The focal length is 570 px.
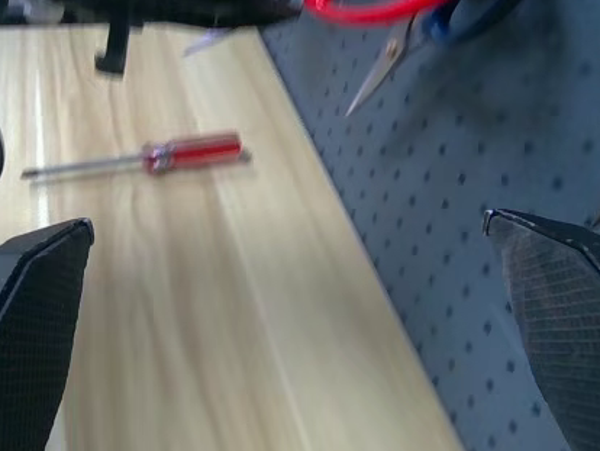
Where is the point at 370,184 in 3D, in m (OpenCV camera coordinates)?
(0.051, -0.030, 0.426)

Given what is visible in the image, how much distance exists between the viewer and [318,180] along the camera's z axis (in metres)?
0.482

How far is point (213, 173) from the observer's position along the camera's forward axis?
0.469m

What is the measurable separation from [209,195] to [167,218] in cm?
4.2

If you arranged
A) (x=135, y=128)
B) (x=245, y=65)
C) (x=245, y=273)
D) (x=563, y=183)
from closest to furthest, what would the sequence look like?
(x=563, y=183) < (x=245, y=273) < (x=135, y=128) < (x=245, y=65)

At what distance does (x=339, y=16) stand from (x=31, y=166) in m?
0.294

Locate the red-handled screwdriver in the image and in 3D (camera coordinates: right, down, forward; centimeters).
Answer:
(145, 158), at (-12.6, -5.4, 45.5)

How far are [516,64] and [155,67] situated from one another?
360 millimetres

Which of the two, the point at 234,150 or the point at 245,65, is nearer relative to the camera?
the point at 234,150

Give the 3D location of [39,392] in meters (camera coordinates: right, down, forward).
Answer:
(-0.036, 0.023, 0.077)

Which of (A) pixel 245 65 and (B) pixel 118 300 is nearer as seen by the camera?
(B) pixel 118 300

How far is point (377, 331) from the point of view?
1.339 ft

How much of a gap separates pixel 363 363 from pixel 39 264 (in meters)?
0.334

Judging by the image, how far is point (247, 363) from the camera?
1.231 feet

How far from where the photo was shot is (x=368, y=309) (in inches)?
16.42

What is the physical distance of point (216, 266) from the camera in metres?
0.414

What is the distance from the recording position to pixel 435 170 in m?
0.354

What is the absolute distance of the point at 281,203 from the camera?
461 millimetres
